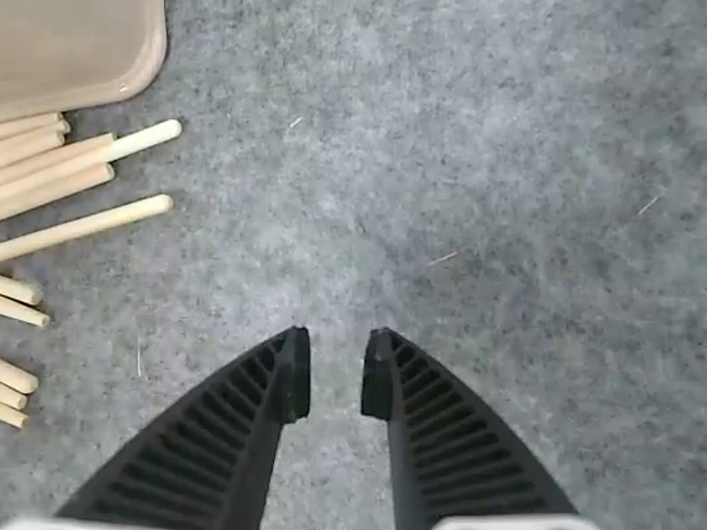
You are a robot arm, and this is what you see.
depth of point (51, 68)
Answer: Roughly 18.2 centimetres from the viewpoint.
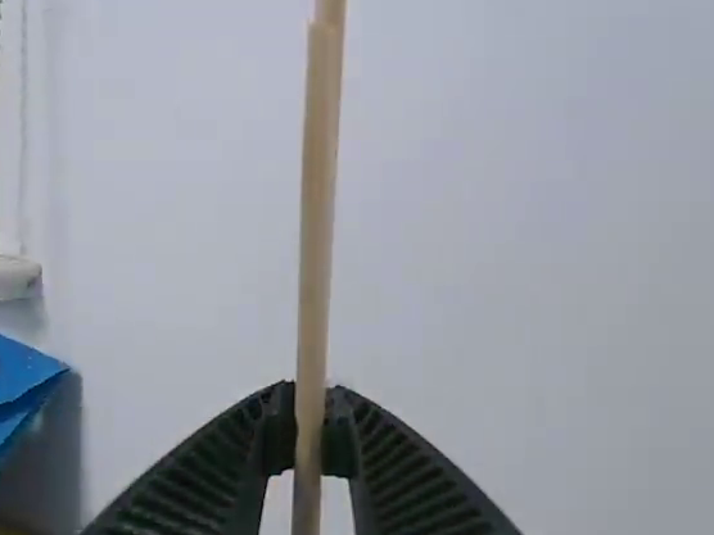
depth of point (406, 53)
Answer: Roughly 33.4 centimetres from the viewpoint.
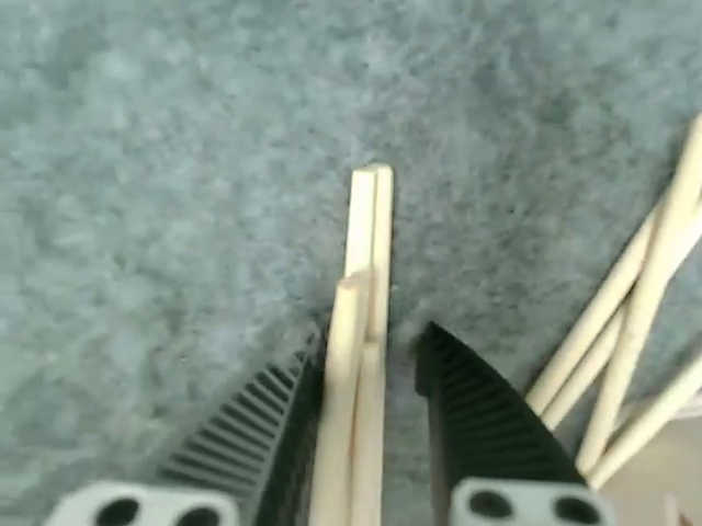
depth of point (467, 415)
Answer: Roughly 9.5 centimetres from the viewpoint.
